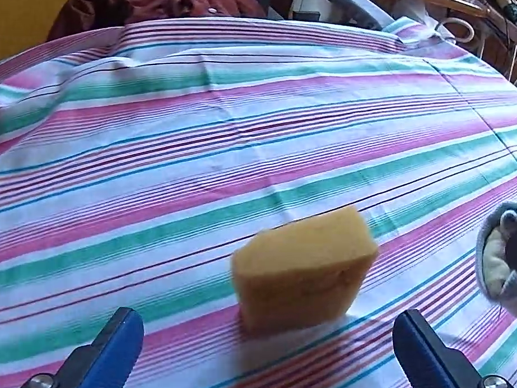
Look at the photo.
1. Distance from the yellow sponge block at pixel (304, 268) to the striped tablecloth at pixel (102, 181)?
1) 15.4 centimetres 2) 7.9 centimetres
1
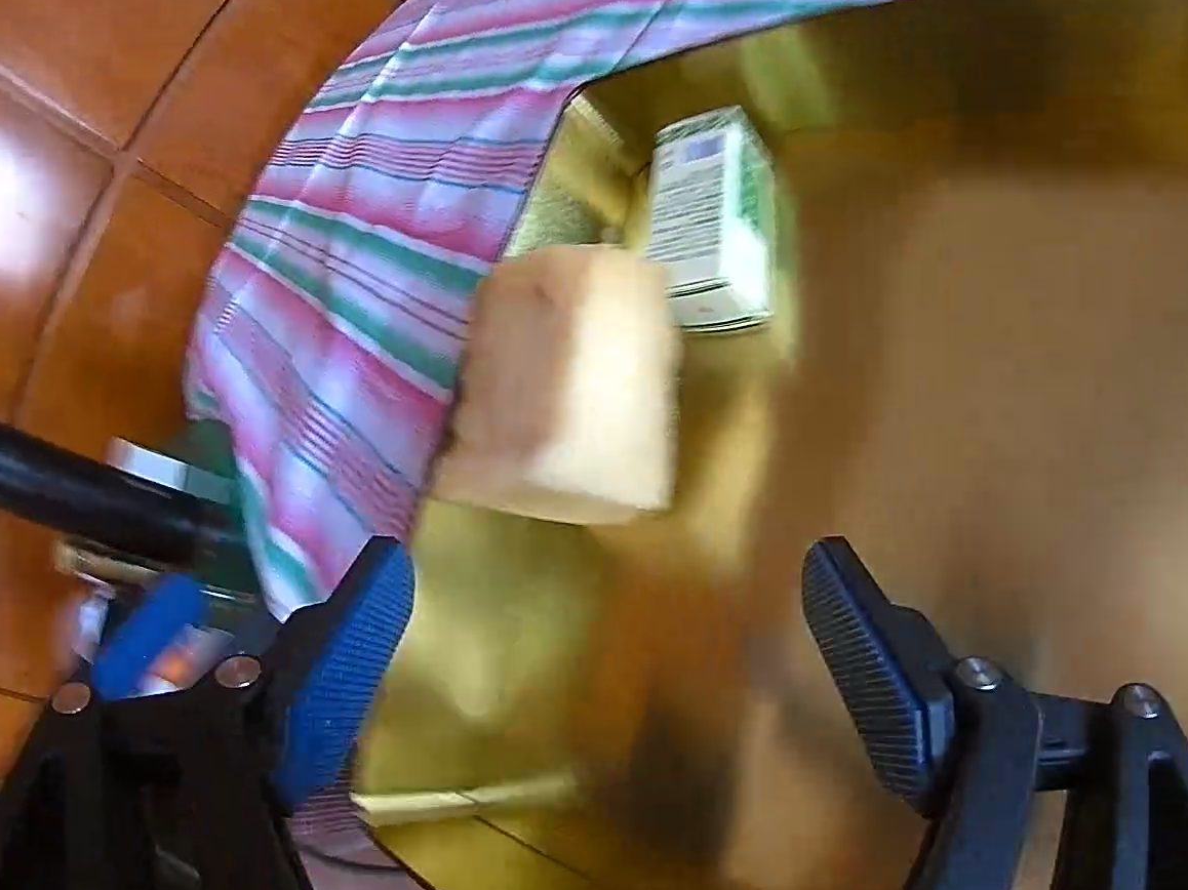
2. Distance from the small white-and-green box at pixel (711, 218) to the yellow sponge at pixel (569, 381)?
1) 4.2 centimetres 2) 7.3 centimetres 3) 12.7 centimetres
2
